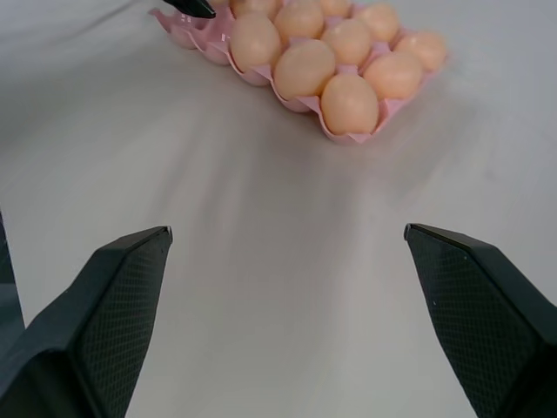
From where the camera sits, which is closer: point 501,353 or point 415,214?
point 501,353

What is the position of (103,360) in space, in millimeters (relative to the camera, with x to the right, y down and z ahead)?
(-31, 27, 61)

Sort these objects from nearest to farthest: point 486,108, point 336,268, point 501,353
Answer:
point 501,353
point 336,268
point 486,108

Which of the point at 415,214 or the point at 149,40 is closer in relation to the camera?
the point at 415,214

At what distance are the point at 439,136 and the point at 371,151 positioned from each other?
5.9cm

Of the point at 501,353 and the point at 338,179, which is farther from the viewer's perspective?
the point at 338,179

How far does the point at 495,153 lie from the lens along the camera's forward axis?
10.16 inches

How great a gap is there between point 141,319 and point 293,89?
0.197 meters

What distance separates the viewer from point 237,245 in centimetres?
21.0

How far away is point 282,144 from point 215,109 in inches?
2.51

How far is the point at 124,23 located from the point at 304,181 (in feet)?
0.809

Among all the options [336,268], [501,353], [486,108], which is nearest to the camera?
[501,353]

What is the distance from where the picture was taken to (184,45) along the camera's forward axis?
1.005ft

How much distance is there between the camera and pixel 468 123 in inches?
10.86

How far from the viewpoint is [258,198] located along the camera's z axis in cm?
23.0

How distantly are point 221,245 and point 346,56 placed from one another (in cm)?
16.3

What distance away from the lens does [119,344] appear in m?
0.067

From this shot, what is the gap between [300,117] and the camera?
273 mm

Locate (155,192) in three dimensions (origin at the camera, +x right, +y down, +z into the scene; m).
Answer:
(-0.079, -0.011, 0.229)

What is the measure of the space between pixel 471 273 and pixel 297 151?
19.4 cm

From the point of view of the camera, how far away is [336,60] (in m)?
0.249

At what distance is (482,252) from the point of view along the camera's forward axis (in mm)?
73

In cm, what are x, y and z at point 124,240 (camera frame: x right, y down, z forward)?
(-3.6, 0.8, 8.3)
